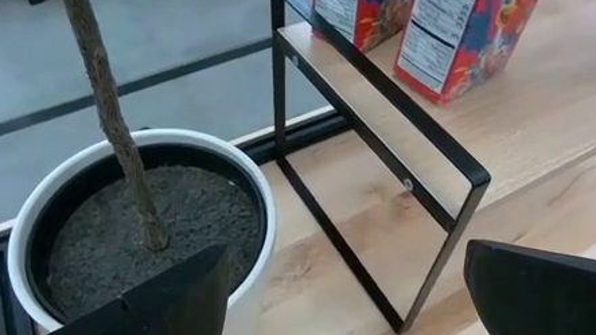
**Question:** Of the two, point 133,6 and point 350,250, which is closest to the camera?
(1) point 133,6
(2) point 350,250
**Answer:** 2

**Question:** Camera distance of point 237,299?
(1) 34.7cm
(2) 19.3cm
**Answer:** 2

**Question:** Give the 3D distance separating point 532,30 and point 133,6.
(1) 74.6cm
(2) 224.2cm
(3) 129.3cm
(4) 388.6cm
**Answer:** 2

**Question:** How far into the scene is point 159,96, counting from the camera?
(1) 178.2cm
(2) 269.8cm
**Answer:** 1

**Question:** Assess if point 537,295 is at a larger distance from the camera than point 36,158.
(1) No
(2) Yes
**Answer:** 1

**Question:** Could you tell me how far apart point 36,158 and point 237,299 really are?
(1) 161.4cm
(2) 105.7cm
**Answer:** 1

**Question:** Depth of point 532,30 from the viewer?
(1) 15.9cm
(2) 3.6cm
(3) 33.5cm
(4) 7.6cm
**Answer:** 3

